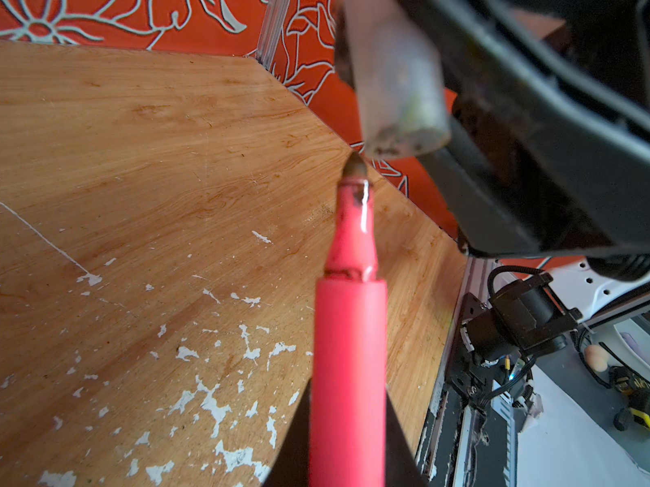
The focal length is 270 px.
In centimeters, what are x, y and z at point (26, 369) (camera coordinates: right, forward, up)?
(-21.4, 21.2, -8.4)

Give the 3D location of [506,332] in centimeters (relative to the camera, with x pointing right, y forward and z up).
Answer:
(25.2, 36.9, -11.4)

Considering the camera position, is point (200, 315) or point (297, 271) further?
point (297, 271)

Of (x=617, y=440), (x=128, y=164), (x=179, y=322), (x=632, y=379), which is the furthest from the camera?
(x=632, y=379)

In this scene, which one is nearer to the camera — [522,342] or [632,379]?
[522,342]

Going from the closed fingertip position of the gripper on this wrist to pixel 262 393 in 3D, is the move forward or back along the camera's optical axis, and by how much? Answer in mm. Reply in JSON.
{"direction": "forward", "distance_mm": 173}

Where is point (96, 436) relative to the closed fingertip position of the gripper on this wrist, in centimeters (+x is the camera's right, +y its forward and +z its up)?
(-16.6, 11.2, -8.0)

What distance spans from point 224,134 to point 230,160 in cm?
6.1

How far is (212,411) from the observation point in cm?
24.4

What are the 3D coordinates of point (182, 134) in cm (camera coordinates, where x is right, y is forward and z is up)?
(-21.6, 42.4, 15.6)

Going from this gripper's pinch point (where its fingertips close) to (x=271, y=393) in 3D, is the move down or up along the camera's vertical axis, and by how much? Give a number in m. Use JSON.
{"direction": "down", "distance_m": 0.087}

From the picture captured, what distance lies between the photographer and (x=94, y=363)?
22.9cm

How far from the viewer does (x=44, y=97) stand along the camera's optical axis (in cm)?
35.5

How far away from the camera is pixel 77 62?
0.415m

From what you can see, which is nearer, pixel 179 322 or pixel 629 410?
pixel 179 322

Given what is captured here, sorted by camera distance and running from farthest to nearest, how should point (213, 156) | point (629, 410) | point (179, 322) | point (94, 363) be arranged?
point (629, 410), point (213, 156), point (179, 322), point (94, 363)

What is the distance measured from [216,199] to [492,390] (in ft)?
1.538

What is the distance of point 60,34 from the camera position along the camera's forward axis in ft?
1.448

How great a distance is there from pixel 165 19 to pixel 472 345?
2.542ft

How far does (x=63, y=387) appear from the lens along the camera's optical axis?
214mm

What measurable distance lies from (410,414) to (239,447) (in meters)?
0.192

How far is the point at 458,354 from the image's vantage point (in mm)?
400

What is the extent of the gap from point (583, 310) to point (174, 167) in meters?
0.540

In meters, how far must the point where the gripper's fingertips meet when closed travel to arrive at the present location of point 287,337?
0.225

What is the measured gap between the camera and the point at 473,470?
1.037ft

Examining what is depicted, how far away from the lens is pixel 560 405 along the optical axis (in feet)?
1.460

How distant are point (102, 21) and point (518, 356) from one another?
873mm
